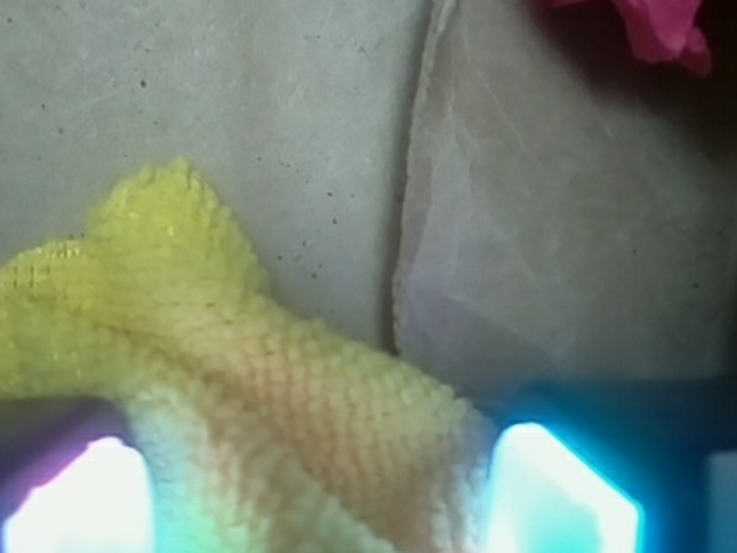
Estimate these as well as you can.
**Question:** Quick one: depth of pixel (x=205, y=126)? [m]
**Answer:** 0.072

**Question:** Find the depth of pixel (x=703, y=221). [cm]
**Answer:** 8.9

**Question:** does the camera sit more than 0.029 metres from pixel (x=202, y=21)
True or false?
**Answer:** True.

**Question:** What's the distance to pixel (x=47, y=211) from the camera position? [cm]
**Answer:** 6.6

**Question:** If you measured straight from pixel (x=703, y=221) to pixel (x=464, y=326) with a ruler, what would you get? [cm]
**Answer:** 4.1

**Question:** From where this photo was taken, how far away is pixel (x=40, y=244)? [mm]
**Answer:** 67

